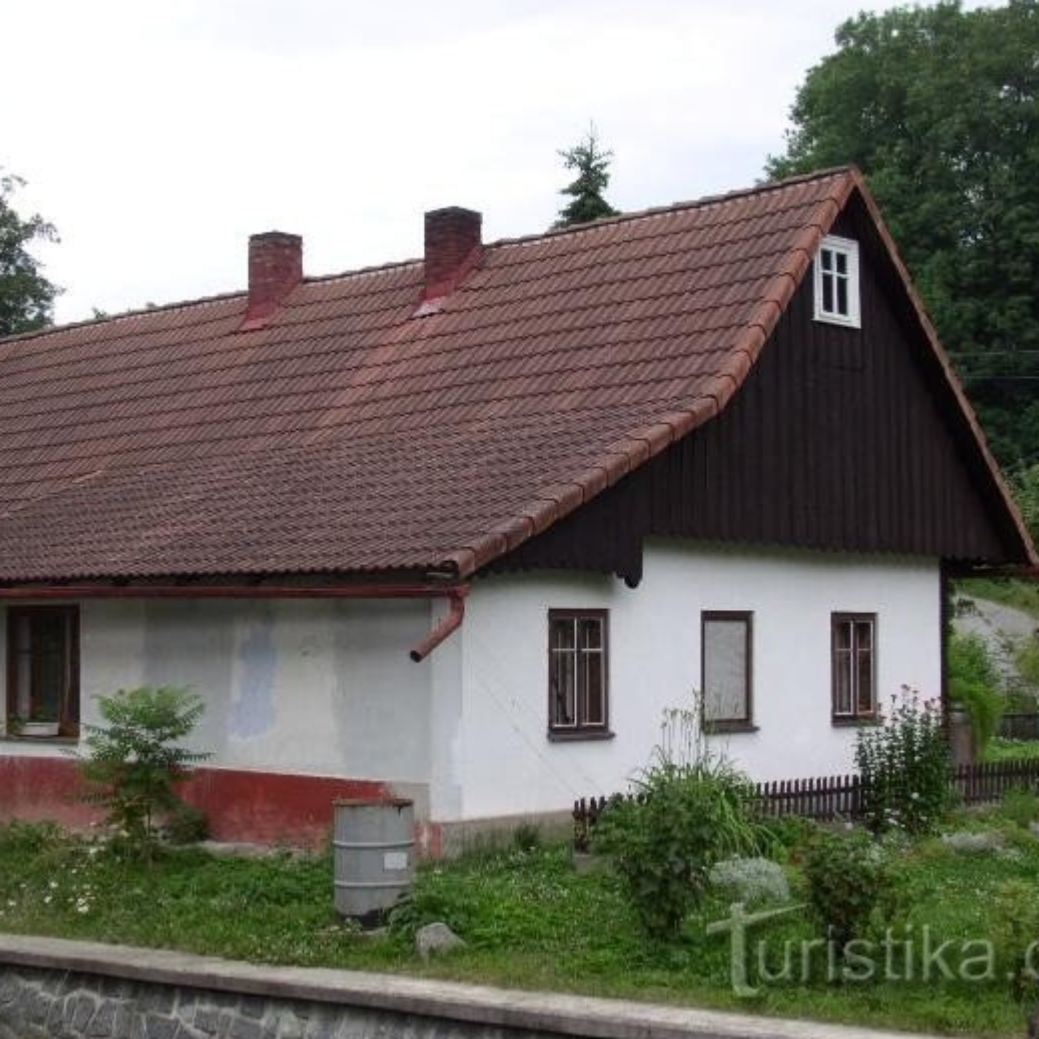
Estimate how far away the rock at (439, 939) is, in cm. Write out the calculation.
Edges: (414, 941), (464, 941)
Actual size ≈ 31.1 cm
Size in pixels = 464 - 414 = 50 px
Focal length ≈ 1980 px
Distance from the camera = focal length * actual size / size in pixels = 1980 * 31.1 / 50 = 1231.6 cm
